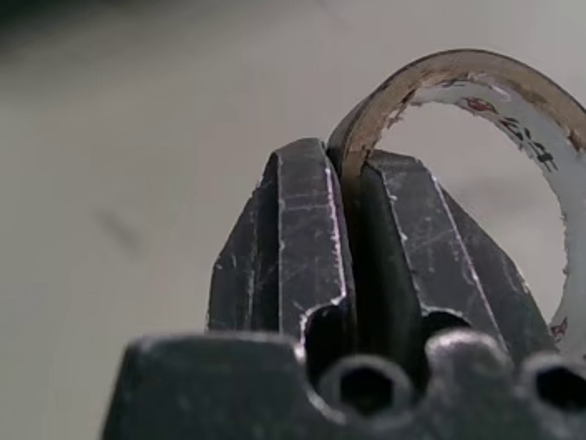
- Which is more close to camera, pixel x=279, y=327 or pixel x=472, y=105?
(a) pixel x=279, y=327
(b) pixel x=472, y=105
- (a)
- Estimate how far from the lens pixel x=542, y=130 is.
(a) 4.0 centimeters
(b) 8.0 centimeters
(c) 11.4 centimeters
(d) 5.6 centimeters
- (c)
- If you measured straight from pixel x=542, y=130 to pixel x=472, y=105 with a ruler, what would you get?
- 1.5 centimeters
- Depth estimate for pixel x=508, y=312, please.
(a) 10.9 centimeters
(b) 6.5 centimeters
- (b)
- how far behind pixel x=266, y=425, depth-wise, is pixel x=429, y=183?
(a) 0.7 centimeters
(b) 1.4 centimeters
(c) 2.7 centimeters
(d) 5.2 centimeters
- (c)
